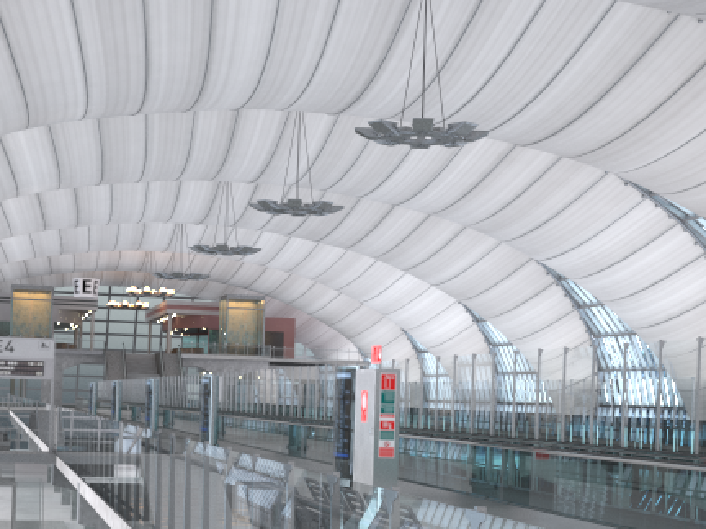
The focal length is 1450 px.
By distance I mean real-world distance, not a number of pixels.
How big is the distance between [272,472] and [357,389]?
1219cm

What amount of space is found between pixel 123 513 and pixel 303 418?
62.9 ft

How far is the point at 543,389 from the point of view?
20683 mm

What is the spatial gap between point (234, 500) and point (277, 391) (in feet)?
101

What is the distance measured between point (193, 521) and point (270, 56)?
38.4m

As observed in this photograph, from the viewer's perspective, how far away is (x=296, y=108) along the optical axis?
53.7 metres

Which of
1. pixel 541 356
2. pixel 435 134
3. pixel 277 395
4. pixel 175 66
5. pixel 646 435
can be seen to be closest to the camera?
pixel 646 435

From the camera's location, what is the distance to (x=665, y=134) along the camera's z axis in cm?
5202

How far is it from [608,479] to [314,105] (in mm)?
39089

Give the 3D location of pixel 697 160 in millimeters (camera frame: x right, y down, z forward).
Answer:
(12435, -3707, 53094)

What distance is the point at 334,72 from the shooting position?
4924 cm

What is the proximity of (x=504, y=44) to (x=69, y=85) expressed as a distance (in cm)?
1413

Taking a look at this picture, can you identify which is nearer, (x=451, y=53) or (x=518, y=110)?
(x=451, y=53)

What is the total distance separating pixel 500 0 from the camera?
152 ft

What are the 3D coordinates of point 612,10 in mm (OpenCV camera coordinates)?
(8159, -7952, 46692)

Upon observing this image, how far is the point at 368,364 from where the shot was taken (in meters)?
30.3

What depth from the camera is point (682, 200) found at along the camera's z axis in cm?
5706

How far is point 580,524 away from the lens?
15.1 metres

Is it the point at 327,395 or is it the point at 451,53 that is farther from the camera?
the point at 451,53

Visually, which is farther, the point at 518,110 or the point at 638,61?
the point at 518,110

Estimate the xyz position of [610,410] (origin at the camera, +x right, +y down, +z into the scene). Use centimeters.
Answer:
(328, 187, 1843)

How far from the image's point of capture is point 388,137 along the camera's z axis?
4367 centimetres

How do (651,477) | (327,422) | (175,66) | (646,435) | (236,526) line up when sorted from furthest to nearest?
(175,66), (327,422), (646,435), (651,477), (236,526)
